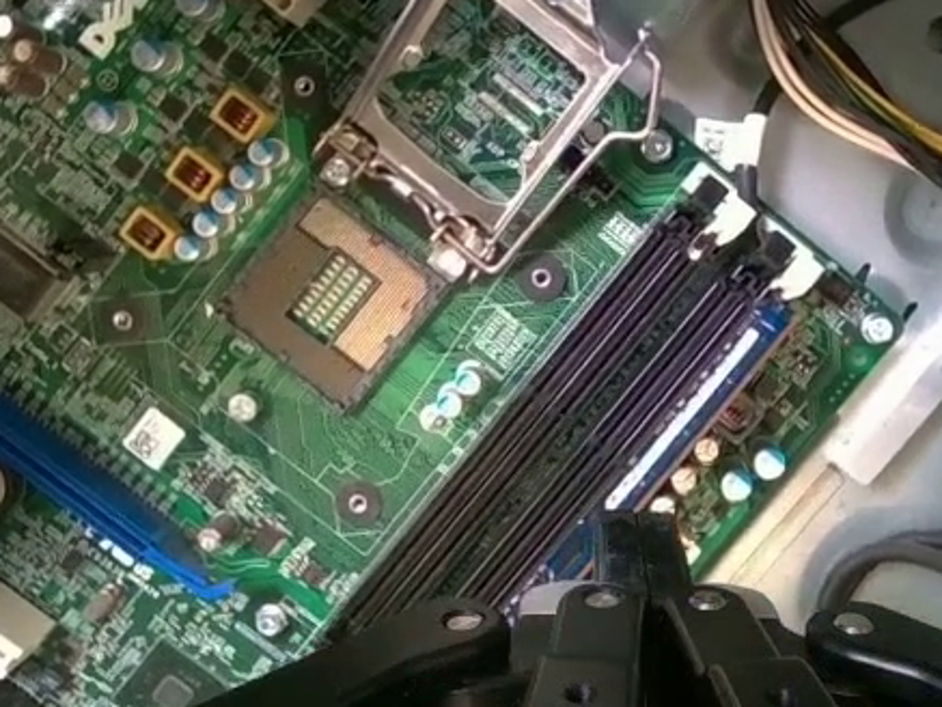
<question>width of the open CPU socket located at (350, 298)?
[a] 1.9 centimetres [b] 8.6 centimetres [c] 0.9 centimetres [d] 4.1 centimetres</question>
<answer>[d] 4.1 centimetres</answer>
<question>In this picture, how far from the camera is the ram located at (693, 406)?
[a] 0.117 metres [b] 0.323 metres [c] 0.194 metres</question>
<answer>[c] 0.194 metres</answer>
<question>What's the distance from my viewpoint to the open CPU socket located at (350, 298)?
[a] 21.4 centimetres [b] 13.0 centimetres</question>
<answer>[a] 21.4 centimetres</answer>
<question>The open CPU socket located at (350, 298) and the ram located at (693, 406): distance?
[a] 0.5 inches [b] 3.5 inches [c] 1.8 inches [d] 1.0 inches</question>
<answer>[b] 3.5 inches</answer>
